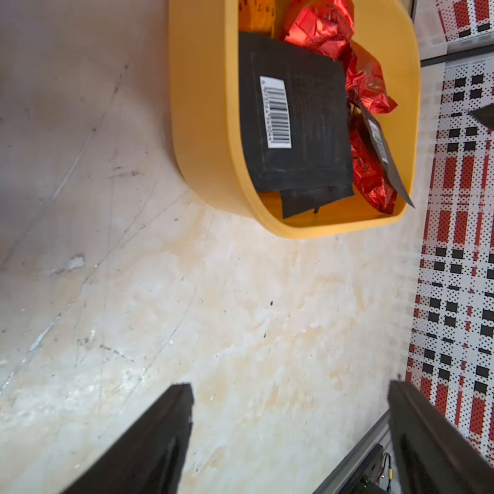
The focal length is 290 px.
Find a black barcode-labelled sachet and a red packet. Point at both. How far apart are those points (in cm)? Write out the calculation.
Black barcode-labelled sachet: at (274, 97), depth ≈ 16.1 cm
Red packet: at (317, 19), depth ≈ 17.4 cm
Offset in the image plane ≈ 5.6 cm
Depth offset = 17.4 - 16.1 = 1.3 cm
Total distance = √(offset in the image plane² + depth offset²) = √(5.6² + 1.3²) = 5.7 cm
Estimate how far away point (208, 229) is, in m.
0.185
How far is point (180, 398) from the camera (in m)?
0.088
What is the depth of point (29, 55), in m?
0.111
